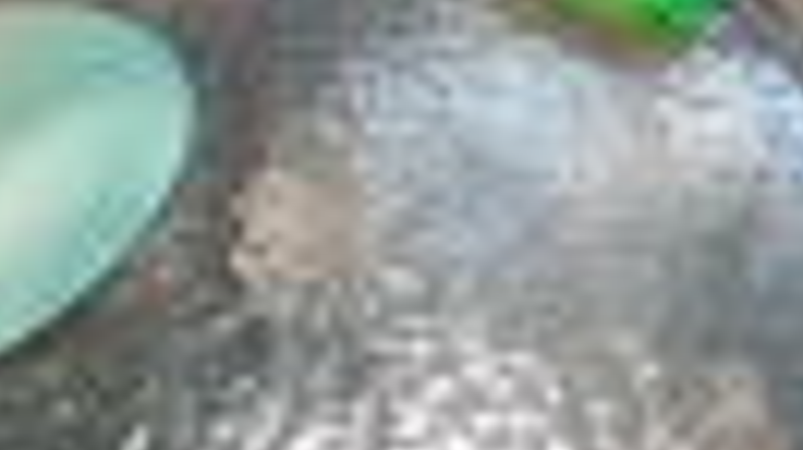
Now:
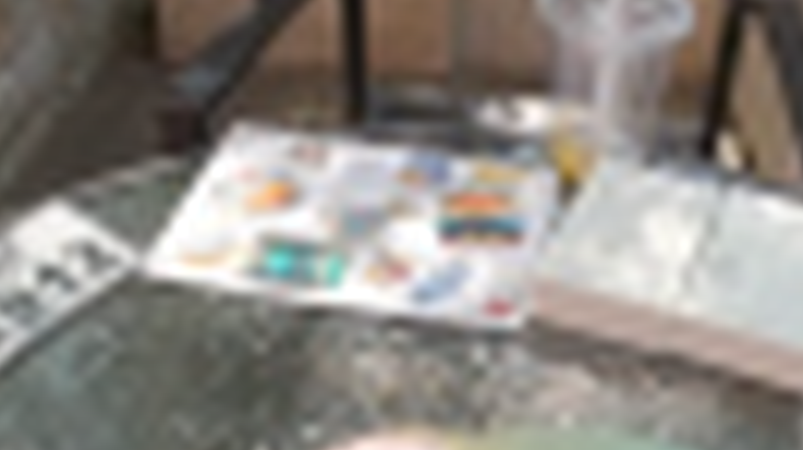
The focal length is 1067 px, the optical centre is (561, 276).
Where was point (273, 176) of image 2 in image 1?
out of view
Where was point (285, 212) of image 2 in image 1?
out of view
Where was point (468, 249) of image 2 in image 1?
out of view
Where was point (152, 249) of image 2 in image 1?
out of view
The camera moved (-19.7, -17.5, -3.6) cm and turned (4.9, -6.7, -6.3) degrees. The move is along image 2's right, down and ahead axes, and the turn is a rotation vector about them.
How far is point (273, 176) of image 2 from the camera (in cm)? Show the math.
Same point in image 1: out of view, so can't triangulate
Depth by eye ≈ 62.4 cm
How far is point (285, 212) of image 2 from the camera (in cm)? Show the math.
Same point in image 1: out of view, so can't triangulate
Depth by eye ≈ 59.8 cm
